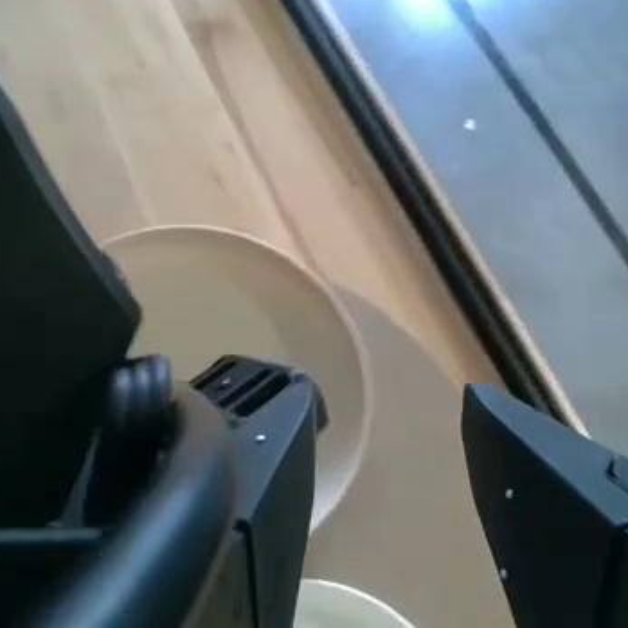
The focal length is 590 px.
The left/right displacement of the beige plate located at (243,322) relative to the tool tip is 6.9 centimetres left.
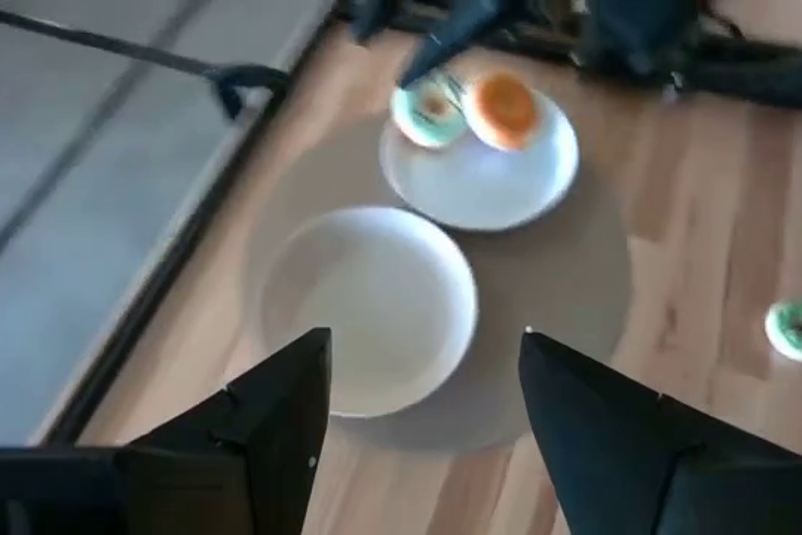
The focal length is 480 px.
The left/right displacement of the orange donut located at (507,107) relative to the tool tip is 10.4 centimetres right.
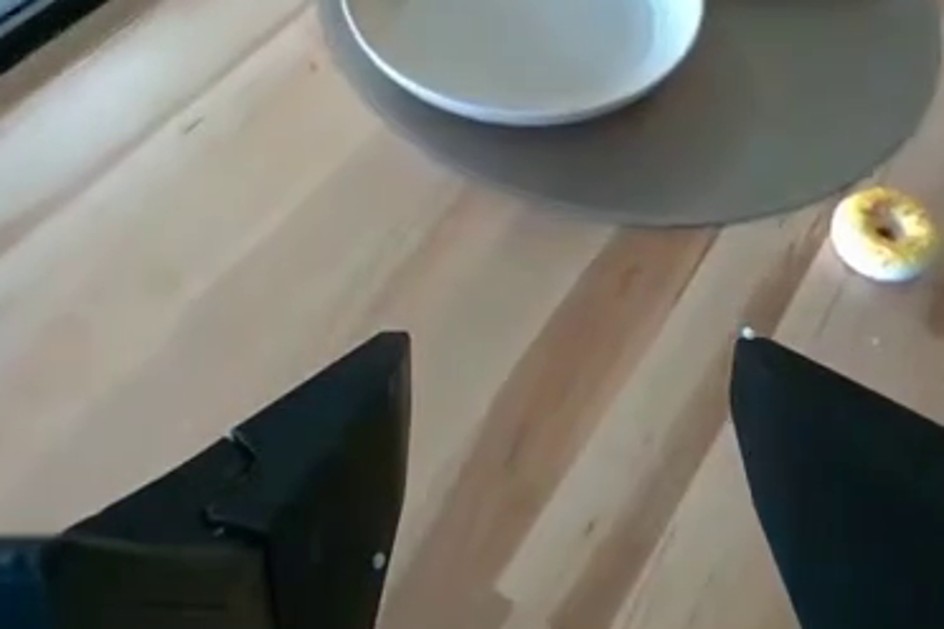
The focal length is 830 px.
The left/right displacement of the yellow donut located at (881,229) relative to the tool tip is 17.1 centimetres right.
